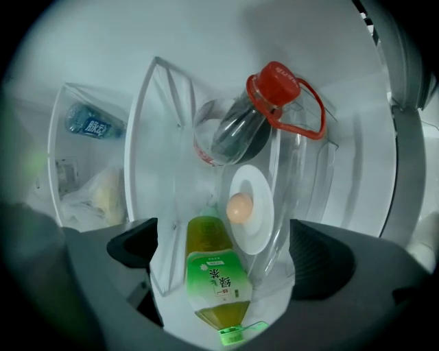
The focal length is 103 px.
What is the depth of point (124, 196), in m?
0.308
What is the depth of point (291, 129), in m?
0.066
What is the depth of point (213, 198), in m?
0.403
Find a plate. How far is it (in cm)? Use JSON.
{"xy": [255, 219], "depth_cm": 15.7}
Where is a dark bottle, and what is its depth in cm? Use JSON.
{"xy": [240, 130], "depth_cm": 9.6}
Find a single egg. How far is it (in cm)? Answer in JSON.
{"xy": [239, 207], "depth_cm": 16.2}
